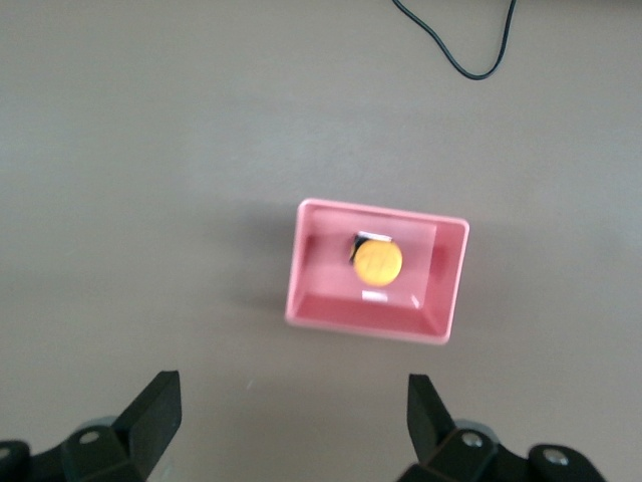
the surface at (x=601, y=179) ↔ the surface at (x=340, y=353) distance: 32.0 cm.
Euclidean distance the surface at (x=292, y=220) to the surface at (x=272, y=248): 3.6 cm.
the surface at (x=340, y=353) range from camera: 41.7 cm.
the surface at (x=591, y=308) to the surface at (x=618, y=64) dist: 24.3 cm.
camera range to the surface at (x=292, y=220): 39.9 cm.
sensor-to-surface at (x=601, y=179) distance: 38.6 cm.
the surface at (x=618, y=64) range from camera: 37.1 cm.
